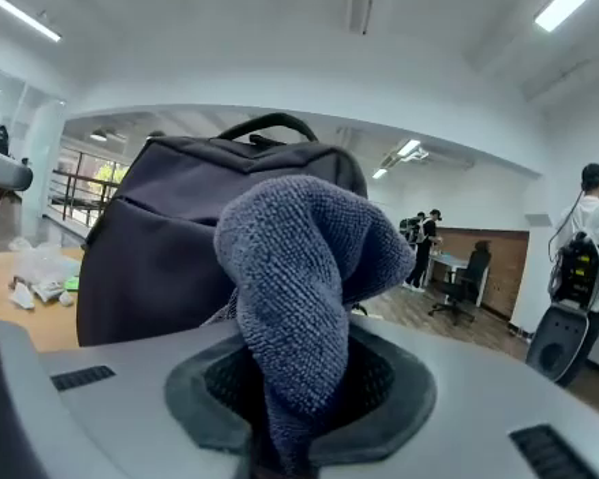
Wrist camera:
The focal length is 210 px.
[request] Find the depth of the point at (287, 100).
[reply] About 1.92 m.
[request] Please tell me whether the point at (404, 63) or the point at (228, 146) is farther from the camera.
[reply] The point at (404, 63).
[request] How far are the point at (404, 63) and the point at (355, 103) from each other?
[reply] About 0.85 m.
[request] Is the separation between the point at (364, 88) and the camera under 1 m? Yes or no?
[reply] No.
